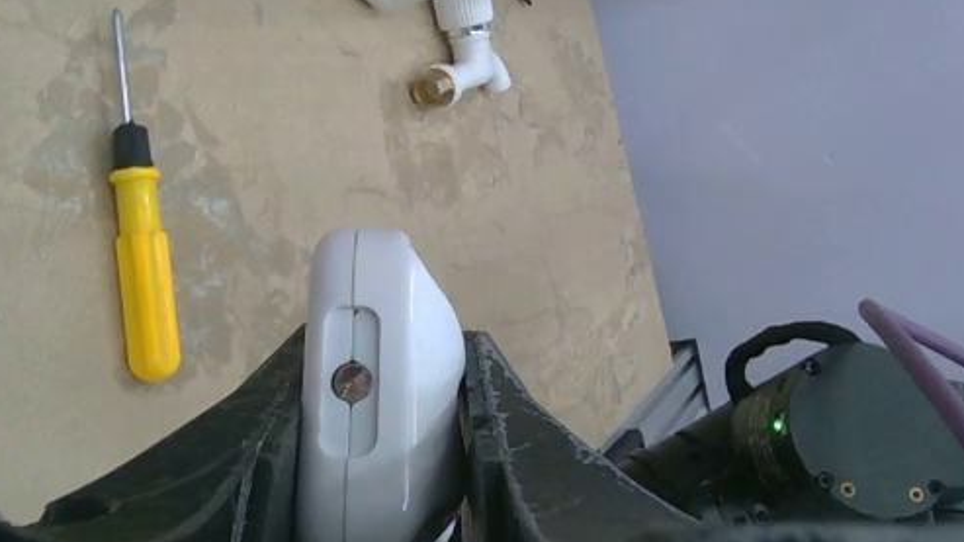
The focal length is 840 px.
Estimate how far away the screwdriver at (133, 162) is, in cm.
33.6
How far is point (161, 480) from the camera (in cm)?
8.0
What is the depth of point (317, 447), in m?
0.102
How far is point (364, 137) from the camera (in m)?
0.475
